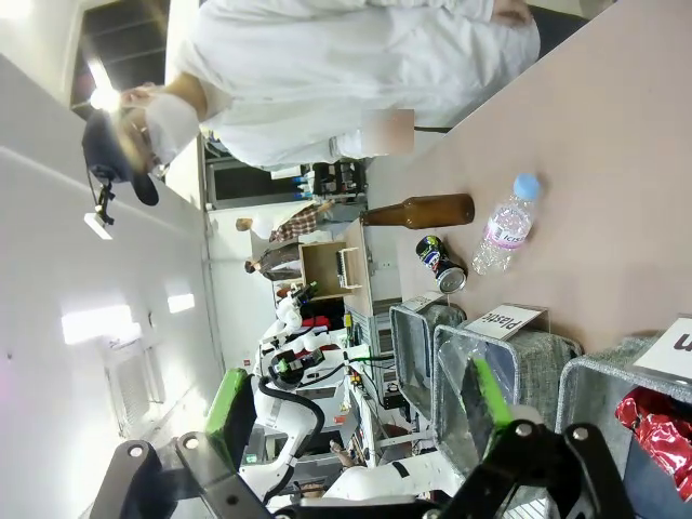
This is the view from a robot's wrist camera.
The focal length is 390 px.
Question: Estimate the distance from the camera to point x=156, y=221. I need it in cm.
Answer: 349.2cm

Question: Compute the depth of point x=652, y=316 in camera coordinates. I need it in cm.
Answer: 28.5cm

Question: Could you work out the distance between point x=356, y=298 and point x=258, y=15 (cm)?
Answer: 209.5cm

Question: How far is point x=356, y=298 from where the picture was taken (cm)?
Answer: 250.9cm

Question: please estimate depth for point x=450, y=30
I need it in cm.
Answer: 53.8cm

Question: Looking at this photo, what's the depth of point x=276, y=16 (cm)?
Answer: 51.2cm

